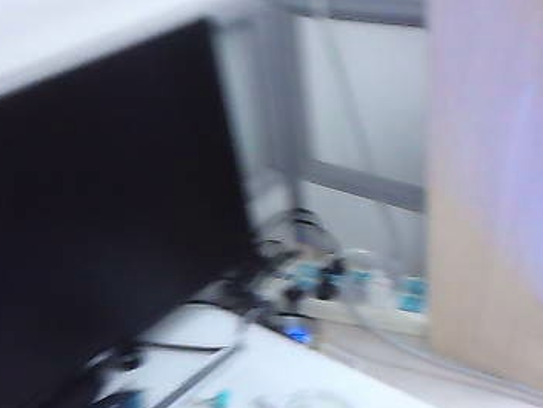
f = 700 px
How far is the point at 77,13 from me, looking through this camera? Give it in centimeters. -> Somewhere near 80.9 cm.
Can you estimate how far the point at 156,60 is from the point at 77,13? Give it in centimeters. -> I'd say 13.7 cm.
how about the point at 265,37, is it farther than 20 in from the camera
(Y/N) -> Y
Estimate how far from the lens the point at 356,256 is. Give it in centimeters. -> About 109.4 cm from the camera.
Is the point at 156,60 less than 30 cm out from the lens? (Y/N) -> N
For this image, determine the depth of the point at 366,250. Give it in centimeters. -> 111.6 cm.
